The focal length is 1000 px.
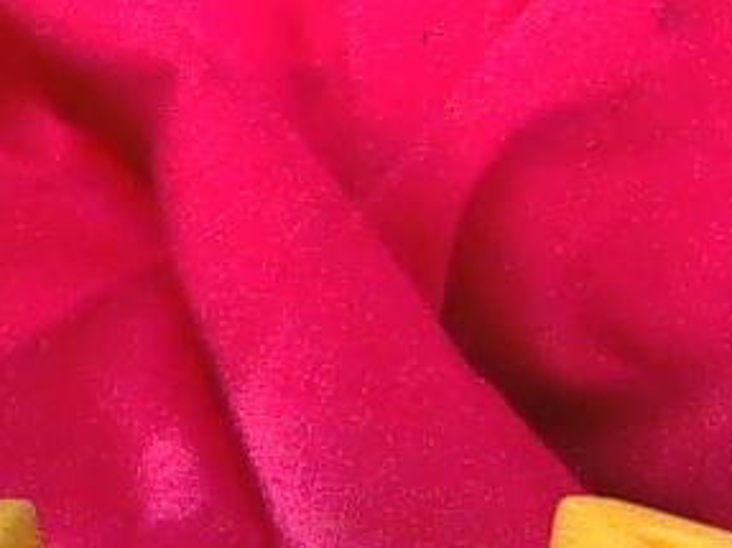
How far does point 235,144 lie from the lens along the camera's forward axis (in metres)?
0.14

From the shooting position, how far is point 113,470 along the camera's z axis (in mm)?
150

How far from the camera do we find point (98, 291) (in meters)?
0.16

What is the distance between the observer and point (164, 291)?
0.514 feet

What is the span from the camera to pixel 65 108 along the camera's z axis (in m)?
0.16

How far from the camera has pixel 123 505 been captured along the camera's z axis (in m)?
0.15

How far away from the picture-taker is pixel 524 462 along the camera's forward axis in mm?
123

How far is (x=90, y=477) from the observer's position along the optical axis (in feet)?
0.49

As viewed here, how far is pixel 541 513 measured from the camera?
120 millimetres
